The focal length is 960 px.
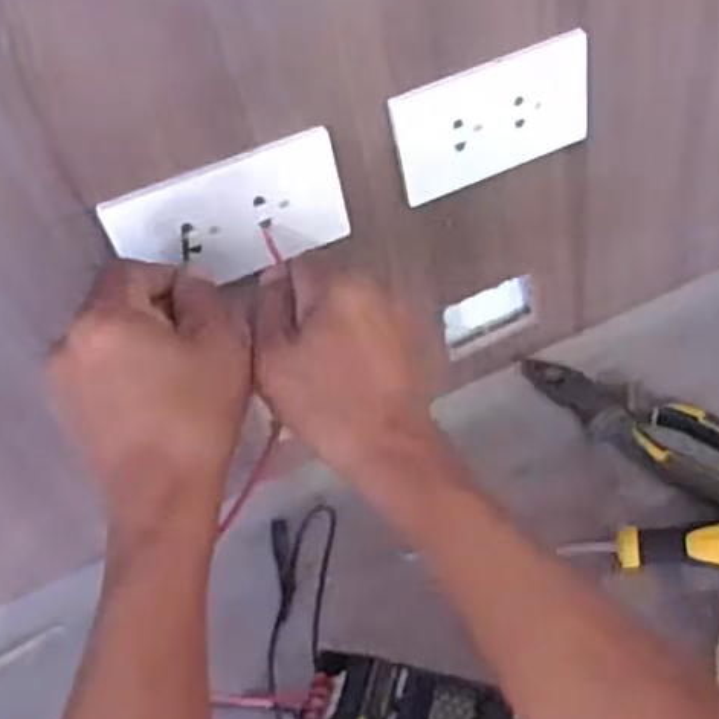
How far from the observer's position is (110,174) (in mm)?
474

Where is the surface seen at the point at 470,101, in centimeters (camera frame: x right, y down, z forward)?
(6.3, -14.5, 51.8)

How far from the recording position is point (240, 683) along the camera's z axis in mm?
625

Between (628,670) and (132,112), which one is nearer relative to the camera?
(628,670)

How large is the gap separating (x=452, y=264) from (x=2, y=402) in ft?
0.901

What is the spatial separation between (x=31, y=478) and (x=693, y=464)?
0.415m

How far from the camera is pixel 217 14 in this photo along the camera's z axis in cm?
43.2

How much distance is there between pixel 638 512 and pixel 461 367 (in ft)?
0.531

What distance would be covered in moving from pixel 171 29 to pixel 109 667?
0.868 ft

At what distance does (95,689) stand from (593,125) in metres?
0.404

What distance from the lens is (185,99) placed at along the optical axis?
0.458m

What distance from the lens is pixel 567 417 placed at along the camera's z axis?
2.250 ft

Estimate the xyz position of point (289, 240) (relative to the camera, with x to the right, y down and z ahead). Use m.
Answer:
(-0.037, -0.068, 0.536)

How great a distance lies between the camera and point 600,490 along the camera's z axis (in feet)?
2.150

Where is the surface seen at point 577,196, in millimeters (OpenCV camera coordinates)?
(146, -110, 618)

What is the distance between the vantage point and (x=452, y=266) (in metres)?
0.627

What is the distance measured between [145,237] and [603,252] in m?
0.334

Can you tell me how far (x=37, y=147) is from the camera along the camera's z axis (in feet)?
1.482

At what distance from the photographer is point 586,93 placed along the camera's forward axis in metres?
0.538
